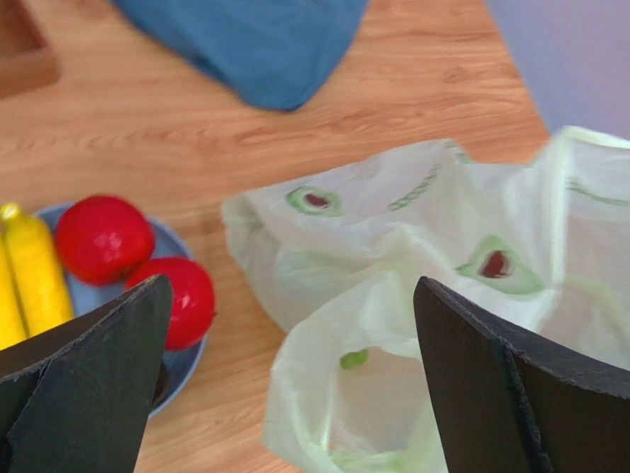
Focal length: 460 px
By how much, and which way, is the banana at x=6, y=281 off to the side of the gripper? 8.7 inches left
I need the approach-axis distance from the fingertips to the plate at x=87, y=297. 5.2 inches
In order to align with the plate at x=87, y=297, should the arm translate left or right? left
